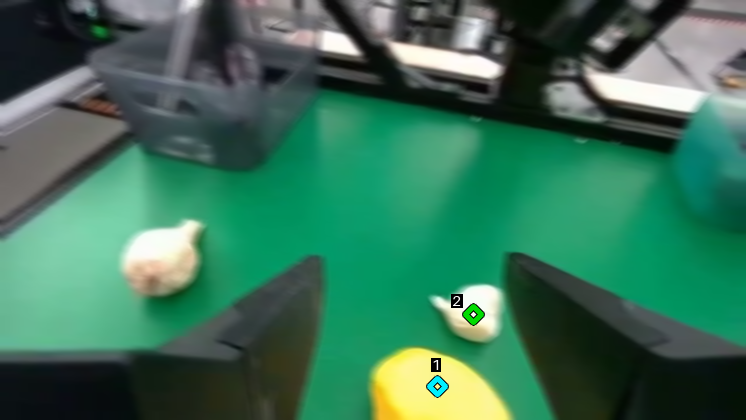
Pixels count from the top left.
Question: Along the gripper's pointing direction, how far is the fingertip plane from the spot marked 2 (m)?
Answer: Approx. 0.094 m

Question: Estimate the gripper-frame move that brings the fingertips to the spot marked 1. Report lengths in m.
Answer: 0.020 m to the right, 0.079 m down, 0.036 m forward

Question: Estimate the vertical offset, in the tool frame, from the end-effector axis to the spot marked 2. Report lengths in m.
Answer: 0.082 m down

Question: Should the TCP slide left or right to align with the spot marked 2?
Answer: Right

